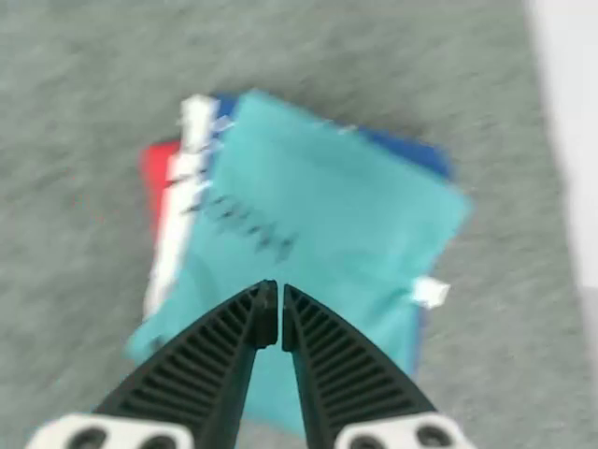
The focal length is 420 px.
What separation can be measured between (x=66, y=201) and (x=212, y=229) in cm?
11.0

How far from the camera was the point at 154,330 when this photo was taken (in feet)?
0.75

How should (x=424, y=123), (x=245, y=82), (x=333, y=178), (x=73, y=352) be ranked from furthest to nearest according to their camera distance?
(x=424, y=123) > (x=245, y=82) > (x=73, y=352) > (x=333, y=178)

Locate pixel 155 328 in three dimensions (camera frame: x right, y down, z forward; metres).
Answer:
(-0.082, 0.056, 0.227)

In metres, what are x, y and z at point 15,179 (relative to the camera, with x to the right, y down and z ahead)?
(-0.182, -0.028, 0.262)

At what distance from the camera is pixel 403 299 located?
229mm

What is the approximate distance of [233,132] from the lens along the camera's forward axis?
9.01 inches

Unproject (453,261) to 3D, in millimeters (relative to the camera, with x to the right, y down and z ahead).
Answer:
(122, 31, 353)

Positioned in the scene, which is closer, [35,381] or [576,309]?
[35,381]

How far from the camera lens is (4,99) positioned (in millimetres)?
262

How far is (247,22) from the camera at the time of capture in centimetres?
31.1

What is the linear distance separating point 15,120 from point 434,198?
25.8 cm

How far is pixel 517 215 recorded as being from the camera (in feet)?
1.23

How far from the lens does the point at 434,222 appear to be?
0.23 m

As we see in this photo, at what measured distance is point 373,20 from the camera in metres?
0.34

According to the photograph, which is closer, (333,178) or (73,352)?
(333,178)

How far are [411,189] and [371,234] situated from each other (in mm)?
32

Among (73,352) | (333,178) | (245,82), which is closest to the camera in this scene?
(333,178)

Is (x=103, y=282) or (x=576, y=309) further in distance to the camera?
(x=576, y=309)

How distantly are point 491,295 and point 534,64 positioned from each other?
215 millimetres

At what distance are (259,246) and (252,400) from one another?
0.08 metres

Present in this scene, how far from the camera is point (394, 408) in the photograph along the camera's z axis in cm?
8.4

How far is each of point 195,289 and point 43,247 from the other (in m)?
0.11
